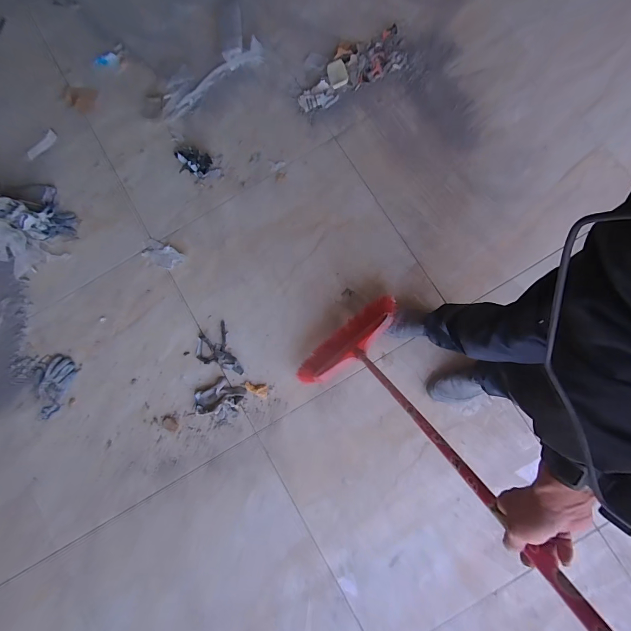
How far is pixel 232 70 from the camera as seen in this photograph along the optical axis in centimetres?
119.7

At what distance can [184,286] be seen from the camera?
1139mm

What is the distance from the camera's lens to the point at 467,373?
1012 millimetres

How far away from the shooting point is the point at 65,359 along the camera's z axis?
109.9cm

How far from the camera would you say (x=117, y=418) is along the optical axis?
108.5cm

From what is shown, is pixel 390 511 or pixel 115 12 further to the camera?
pixel 115 12

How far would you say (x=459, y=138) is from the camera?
1.161 meters

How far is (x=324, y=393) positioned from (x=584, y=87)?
54.29 inches

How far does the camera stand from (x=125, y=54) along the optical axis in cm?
118.4

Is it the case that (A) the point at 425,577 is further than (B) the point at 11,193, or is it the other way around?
(B) the point at 11,193

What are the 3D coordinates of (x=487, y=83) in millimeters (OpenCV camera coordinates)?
(605, -817, 1165)

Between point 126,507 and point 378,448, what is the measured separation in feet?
2.683

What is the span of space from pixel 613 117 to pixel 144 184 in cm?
159.8

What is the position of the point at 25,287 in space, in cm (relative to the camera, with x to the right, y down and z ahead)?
(-97.0, -9.4, 111.7)

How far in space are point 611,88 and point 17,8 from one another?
2.077 metres

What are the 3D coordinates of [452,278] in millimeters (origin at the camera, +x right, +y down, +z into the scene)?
(459, -125, 1107)

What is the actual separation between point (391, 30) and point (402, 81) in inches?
7.43

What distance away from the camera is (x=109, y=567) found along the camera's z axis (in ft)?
3.234

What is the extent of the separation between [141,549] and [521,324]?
3.980 ft

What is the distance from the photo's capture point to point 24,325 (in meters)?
1.110

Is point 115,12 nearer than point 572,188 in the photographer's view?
No
